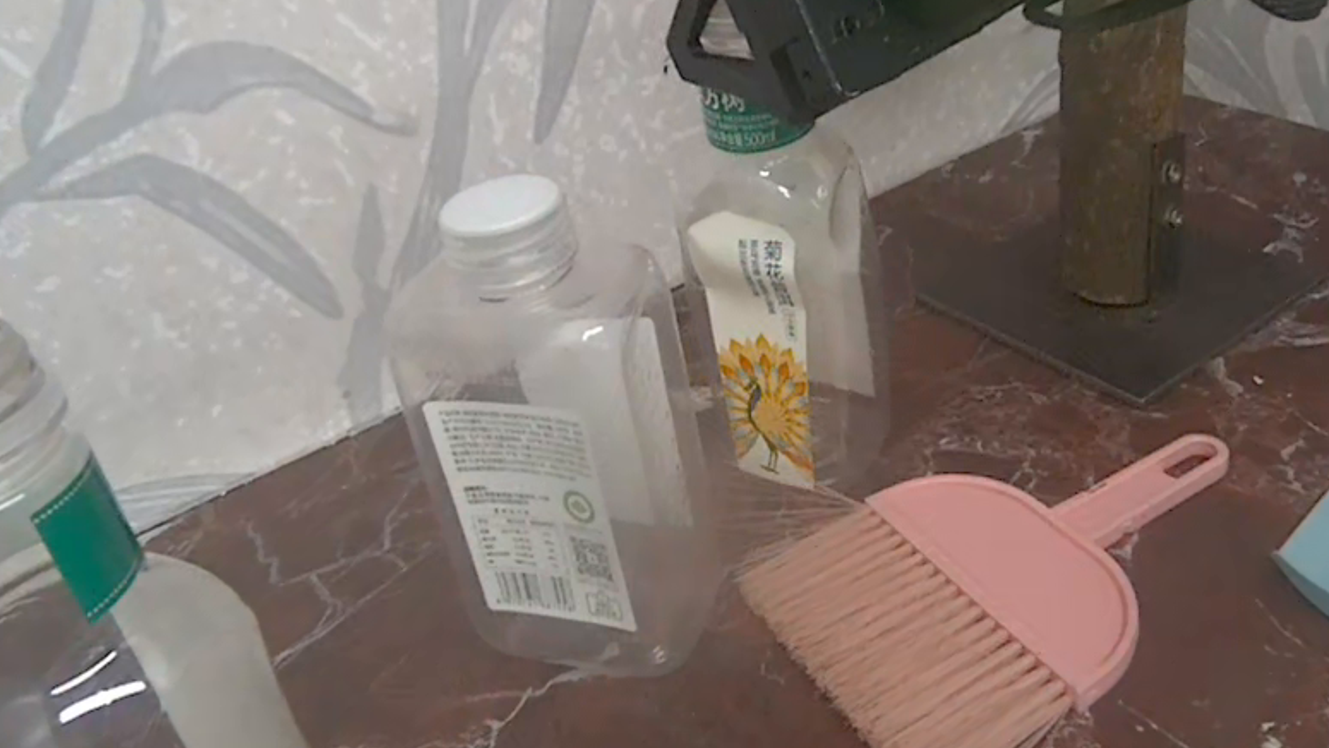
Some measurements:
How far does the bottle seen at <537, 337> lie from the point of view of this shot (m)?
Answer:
0.353 m
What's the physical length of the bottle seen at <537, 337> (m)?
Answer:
0.166 m
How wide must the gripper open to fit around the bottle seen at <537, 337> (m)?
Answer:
0.089 m
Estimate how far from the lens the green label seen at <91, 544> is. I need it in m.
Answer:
0.241 m
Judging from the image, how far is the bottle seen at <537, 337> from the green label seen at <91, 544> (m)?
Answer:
0.140 m
